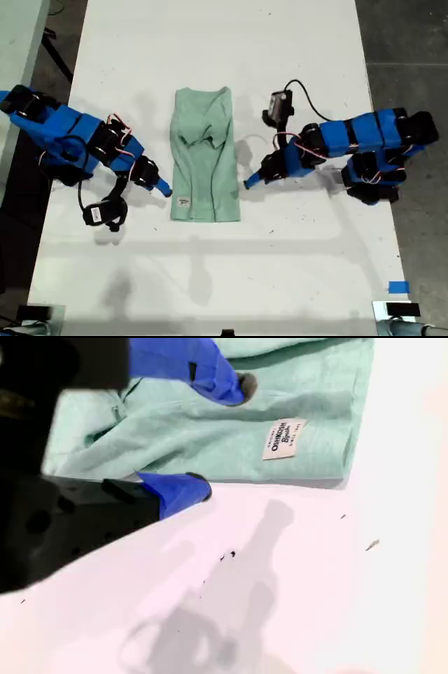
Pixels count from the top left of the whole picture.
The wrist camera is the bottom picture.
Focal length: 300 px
Input: What depth does the camera see point (x=46, y=652) at, in cm? Roughly is fine. Tell me briefly.
Output: Point (x=46, y=652) lies at roughly 22 cm from the camera.
Input: Which is closest to the camera between point (x=395, y=658) and point (x=287, y=638)? Tell me briefly.
Output: In the depth comparison of point (x=395, y=658) and point (x=287, y=638), the closer one is point (x=395, y=658).
Input: Say whether point (x=375, y=491) is located less than 35 cm from the camera that shot this.
Output: Yep.
Input: 30 cm: is point (x=283, y=622) farther than that from the camera?
Output: Nope.
Input: Which is farther out, point (x=273, y=584) or point (x=84, y=641)? Tell me briefly.
Output: For point (x=273, y=584) versus point (x=84, y=641), the deeper object is point (x=84, y=641).
